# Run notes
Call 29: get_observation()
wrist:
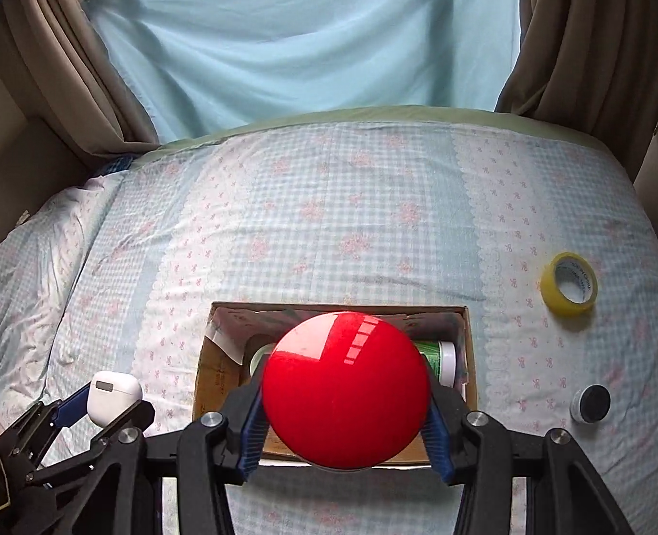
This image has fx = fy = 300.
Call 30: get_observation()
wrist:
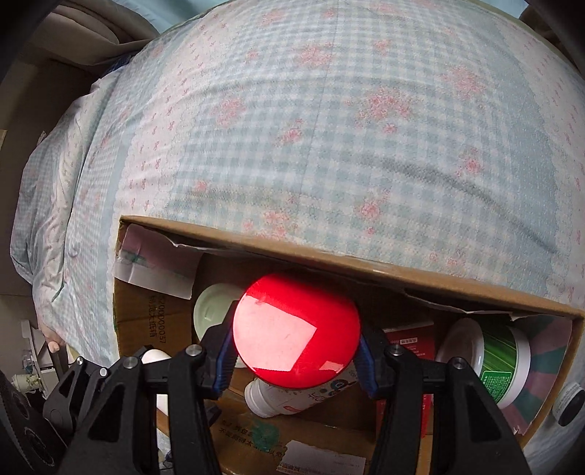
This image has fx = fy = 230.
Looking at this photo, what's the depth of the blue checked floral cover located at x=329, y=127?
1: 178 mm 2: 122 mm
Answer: 1
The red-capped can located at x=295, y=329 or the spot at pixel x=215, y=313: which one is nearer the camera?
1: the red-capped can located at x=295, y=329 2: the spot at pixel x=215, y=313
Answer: 1
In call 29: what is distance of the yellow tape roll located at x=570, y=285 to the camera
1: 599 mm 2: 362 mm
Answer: 2
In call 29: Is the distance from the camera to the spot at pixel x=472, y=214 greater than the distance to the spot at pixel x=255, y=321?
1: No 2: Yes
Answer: 2
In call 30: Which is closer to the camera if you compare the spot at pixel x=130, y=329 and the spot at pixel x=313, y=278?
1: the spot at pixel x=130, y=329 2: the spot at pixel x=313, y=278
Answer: 2
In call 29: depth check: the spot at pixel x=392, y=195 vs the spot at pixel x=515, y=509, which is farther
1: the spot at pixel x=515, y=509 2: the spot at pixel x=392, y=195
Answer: 2
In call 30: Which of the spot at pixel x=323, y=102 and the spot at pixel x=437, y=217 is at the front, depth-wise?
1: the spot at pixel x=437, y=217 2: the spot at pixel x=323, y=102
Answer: 1
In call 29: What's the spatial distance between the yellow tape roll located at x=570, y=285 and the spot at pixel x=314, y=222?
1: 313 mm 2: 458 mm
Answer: 2
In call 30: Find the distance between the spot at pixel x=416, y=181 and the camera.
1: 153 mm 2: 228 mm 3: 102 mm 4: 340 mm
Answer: 1
